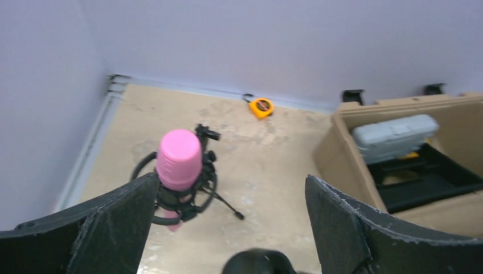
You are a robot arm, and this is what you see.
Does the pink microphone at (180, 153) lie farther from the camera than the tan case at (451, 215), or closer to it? closer
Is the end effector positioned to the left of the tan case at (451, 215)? yes
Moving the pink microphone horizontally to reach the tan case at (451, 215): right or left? right
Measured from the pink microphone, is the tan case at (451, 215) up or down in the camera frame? down
